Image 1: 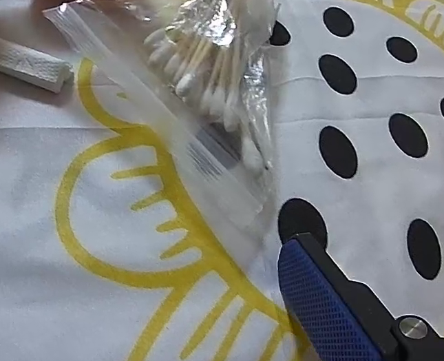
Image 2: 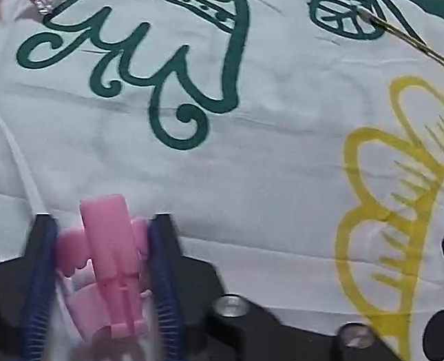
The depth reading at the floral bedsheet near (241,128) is 161 mm.
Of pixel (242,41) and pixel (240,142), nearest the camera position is pixel (240,142).
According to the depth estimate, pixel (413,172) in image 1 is 150 mm from the camera.
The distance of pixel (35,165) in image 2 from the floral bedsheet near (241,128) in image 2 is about 77 mm.
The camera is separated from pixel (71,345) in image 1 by 99 mm.
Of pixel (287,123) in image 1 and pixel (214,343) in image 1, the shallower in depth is pixel (214,343) in image 1.
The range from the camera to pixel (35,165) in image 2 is 134 mm.
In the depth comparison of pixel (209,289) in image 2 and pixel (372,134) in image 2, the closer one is pixel (209,289) in image 2.
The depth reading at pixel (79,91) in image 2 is 155 mm.
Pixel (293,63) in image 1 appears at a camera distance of 163 mm.
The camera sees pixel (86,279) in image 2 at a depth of 116 mm.
